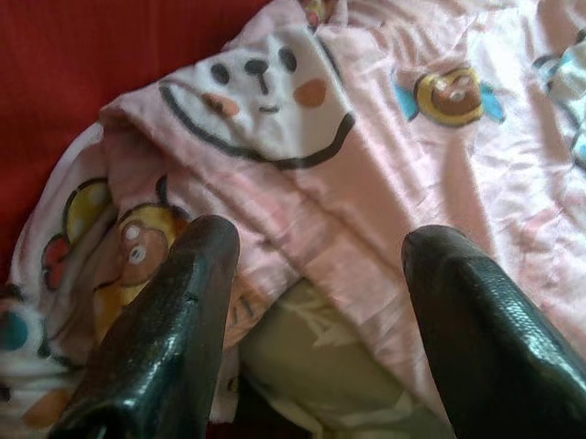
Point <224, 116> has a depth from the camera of 30.0 centimetres.
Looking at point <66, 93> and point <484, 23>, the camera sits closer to point <66, 93>.
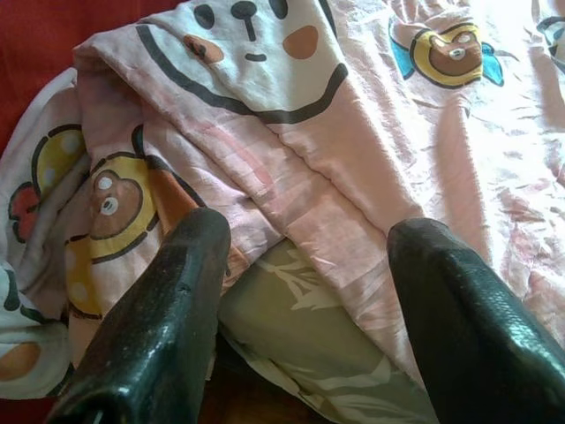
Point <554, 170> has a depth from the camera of 30.6 centimetres.
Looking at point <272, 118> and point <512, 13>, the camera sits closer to point <272, 118>.
